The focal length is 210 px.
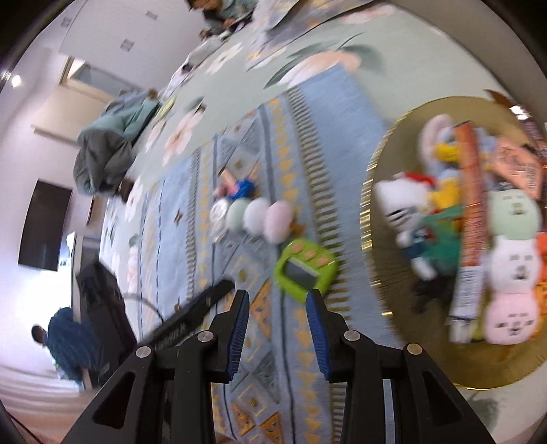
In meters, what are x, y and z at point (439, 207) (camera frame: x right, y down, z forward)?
(0.133, -0.026, 0.130)

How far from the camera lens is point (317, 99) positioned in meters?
0.278

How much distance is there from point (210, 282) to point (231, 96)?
414 millimetres

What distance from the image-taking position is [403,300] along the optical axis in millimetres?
137

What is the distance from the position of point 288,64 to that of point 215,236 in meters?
0.392

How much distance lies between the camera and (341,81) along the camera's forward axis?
0.259m

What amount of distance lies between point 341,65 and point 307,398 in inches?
20.41

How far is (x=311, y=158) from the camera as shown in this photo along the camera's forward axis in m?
0.265

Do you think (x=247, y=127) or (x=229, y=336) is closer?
(x=229, y=336)

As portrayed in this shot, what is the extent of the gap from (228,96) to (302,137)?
0.916ft

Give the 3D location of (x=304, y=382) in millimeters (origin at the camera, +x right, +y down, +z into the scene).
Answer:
(37, 171, 211)

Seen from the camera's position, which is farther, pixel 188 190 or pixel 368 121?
pixel 188 190

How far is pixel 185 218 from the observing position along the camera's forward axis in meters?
0.388

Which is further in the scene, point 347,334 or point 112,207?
point 112,207

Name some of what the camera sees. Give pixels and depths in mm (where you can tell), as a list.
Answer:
- green handheld game [304, 269]: 236 mm
- bundled grey-green cloth [109, 146]: 665 mm
- gold tray [382, 273]: 142 mm
- white cat plush [400, 204]: 147 mm
- orange snack stick [473, 218]
- dark screen [44, 225]

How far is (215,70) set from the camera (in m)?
0.512

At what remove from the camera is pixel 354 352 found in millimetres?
66

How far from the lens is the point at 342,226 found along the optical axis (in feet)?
0.748
